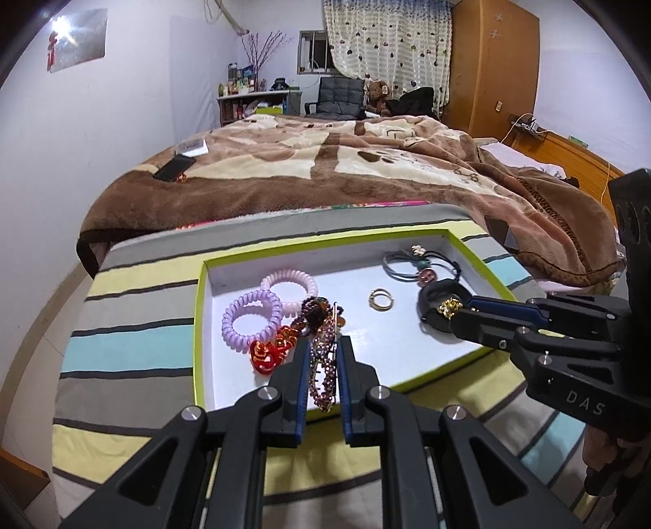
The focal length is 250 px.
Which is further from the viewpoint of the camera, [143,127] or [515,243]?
[143,127]

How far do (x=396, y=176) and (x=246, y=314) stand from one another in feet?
2.09

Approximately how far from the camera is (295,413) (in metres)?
0.07

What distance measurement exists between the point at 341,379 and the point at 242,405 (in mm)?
39

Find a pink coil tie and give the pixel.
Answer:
(290,287)

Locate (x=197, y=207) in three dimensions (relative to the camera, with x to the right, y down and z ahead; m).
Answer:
(-0.278, -0.162, 0.494)

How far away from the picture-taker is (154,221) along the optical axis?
1.596 ft

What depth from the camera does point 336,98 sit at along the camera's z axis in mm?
1957

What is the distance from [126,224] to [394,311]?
640mm

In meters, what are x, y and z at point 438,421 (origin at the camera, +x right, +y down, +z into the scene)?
(0.038, 0.047, 0.067)

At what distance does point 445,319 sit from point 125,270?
14.16 inches

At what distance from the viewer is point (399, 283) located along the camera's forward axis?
249 mm

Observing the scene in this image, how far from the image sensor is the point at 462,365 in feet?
0.57

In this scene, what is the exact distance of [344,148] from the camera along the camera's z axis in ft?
2.57

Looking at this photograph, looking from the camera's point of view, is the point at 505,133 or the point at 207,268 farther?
the point at 505,133

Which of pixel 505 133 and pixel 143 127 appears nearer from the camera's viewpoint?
pixel 143 127

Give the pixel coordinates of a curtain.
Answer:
(387, 36)

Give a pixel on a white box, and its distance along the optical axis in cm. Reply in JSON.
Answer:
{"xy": [193, 147], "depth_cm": 71.9}

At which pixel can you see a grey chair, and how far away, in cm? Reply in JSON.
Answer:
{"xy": [339, 95], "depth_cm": 193.1}

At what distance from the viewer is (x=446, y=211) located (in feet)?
1.25

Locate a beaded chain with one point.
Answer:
(323,366)

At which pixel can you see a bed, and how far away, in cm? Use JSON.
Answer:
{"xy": [346, 162], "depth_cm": 72.2}

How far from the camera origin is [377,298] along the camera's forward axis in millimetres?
233
